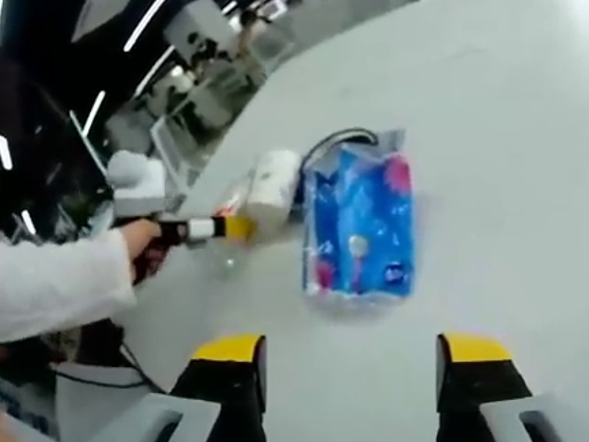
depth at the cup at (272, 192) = 33.2 cm
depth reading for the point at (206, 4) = 353.8 cm
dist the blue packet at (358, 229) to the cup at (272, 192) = 12.5 cm
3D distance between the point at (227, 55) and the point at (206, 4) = 113.4 cm
